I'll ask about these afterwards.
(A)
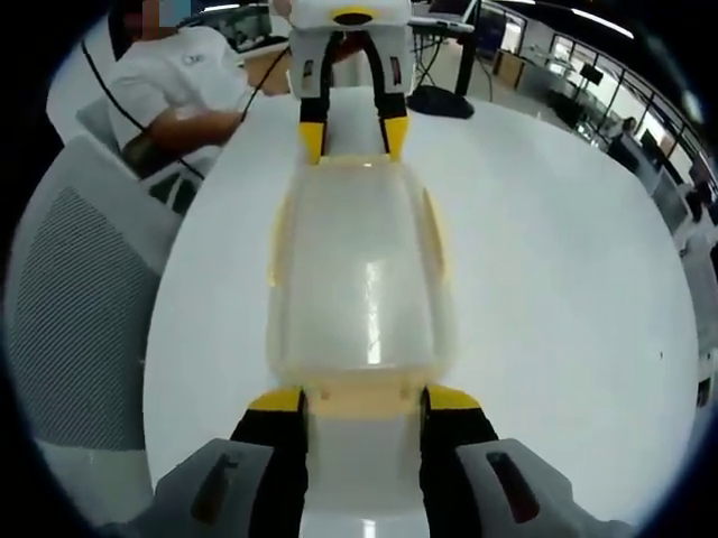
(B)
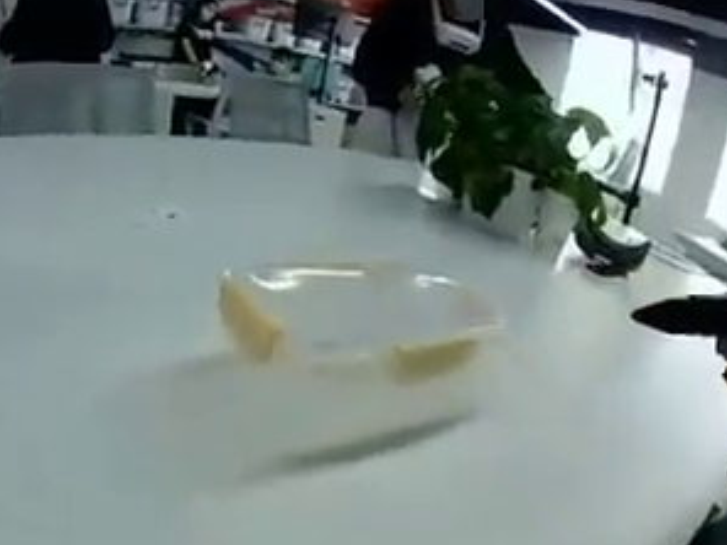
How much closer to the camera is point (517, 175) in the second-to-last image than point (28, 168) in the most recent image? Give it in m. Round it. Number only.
0.47
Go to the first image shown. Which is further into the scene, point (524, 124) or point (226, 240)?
point (524, 124)
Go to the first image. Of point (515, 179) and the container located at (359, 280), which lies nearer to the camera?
container located at (359, 280)
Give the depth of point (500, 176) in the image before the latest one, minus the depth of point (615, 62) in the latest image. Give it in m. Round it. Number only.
-4.77
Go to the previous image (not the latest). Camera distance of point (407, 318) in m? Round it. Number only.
0.13
